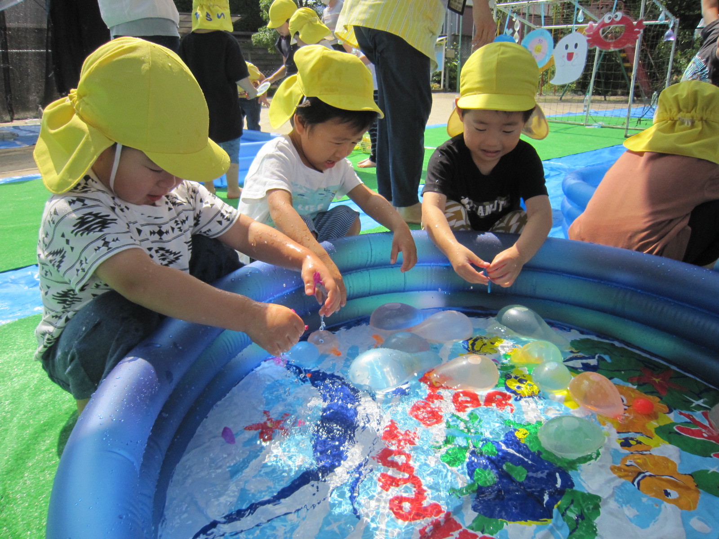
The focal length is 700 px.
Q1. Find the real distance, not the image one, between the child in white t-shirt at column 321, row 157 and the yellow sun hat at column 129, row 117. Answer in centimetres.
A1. About 51.0 centimetres

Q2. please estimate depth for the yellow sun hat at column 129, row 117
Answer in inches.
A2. About 35.7 inches

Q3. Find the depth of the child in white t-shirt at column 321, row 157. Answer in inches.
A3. About 53.7 inches

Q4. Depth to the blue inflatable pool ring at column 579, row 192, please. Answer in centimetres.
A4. About 187.0 centimetres

